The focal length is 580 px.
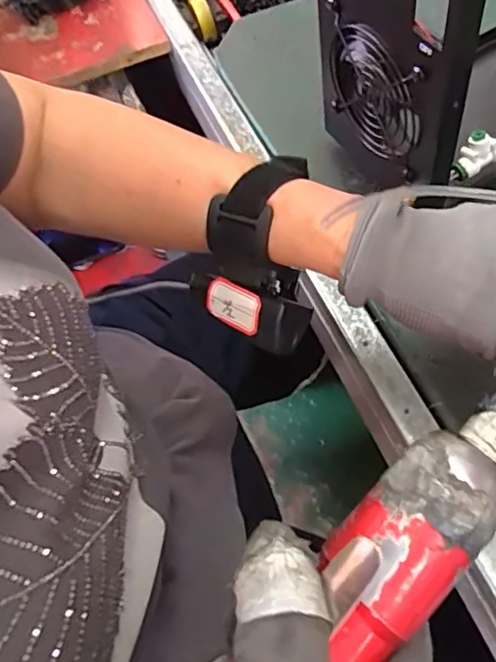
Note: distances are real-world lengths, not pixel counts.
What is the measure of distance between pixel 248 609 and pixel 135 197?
21.3 cm

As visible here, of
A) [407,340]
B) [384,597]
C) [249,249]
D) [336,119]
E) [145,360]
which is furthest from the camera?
[145,360]

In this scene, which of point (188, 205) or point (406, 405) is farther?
point (406, 405)

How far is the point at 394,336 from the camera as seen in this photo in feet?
1.23

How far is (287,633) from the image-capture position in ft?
0.59

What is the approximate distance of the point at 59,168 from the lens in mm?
323

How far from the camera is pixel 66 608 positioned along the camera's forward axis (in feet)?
0.76

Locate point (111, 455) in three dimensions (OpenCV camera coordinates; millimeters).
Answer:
(-67, 61, 317)

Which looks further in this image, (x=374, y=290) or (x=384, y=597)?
(x=374, y=290)

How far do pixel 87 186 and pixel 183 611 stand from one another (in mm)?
266

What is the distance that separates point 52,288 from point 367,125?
22.9 cm

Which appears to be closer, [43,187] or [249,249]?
[249,249]

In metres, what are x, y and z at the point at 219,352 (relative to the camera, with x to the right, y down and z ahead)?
(-0.026, 0.018, 0.611)

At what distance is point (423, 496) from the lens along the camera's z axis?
20.0 centimetres

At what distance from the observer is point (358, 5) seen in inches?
12.21

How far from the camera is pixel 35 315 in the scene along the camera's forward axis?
26.1 centimetres

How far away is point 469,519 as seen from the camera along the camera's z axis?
19.5 centimetres

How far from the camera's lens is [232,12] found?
584 millimetres

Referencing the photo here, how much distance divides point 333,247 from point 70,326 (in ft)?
0.41

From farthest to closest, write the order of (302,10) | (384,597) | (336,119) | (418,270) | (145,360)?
(302,10) > (145,360) > (336,119) > (418,270) > (384,597)

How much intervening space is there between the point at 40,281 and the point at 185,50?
0.37 m

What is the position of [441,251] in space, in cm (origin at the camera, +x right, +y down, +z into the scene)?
(8.9, -3.7, 25.3)
